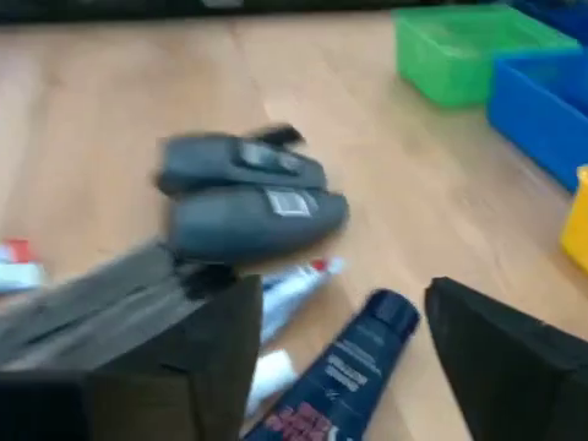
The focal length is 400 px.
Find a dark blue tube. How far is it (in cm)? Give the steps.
Position in the image: (338, 360)
Opposite edges: (315, 361), (373, 413)
Span in the image = sqrt((373 - 315)^2 + (413 - 361)^2) = 78 px
Real span ≈ 3.3 cm
Distance = focal length * real span / span in the image = 400 * 3.3 / 78 = 16.9 cm
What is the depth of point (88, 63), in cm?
40.1
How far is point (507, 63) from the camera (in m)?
0.351
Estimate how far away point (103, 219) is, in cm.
25.7
